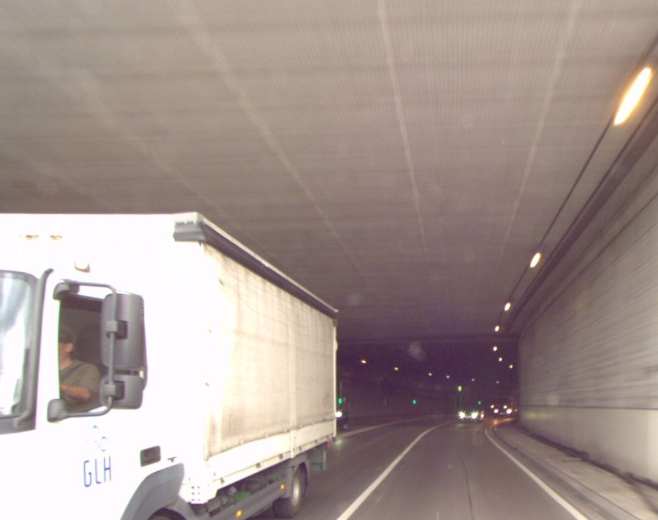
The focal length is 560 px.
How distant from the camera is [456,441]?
19862 mm

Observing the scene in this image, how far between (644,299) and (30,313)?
28.5 ft

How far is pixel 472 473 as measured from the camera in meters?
11.2

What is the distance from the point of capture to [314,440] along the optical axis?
793cm

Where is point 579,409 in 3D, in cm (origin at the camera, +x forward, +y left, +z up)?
(1321, -650, -365)

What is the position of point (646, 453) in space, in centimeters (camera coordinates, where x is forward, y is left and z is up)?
(801, -525, -303)

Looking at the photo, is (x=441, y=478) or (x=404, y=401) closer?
(x=441, y=478)

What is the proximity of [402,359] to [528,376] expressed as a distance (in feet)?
72.3

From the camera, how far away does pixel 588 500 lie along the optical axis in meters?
7.44

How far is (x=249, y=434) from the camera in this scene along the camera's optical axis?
5.45 meters

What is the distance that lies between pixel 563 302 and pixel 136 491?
14.8m

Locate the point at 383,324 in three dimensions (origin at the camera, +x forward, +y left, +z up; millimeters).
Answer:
(26572, -2625, -2891)

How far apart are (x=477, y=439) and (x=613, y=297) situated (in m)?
11.7

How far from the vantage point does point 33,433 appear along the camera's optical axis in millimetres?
3163

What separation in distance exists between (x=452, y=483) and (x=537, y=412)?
11.9 metres

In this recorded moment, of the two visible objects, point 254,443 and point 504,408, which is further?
point 504,408

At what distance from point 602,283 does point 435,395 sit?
2165 inches

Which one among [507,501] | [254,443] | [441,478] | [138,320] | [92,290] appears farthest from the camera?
[441,478]

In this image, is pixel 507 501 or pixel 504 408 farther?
pixel 504 408

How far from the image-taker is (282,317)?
6.79 metres

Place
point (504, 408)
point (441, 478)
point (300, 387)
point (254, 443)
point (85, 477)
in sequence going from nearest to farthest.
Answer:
point (85, 477)
point (254, 443)
point (300, 387)
point (441, 478)
point (504, 408)

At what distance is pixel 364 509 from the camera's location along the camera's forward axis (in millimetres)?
8108

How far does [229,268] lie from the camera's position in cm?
516
